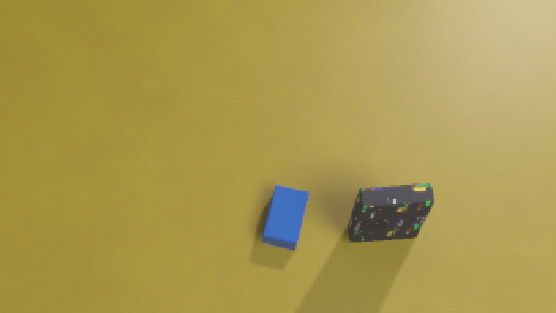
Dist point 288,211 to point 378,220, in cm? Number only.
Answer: 7.6
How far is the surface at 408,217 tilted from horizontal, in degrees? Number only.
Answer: 90
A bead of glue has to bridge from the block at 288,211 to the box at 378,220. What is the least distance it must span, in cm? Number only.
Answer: 3.6
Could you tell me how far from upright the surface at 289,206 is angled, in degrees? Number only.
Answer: 90
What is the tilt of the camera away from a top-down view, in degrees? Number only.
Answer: 24
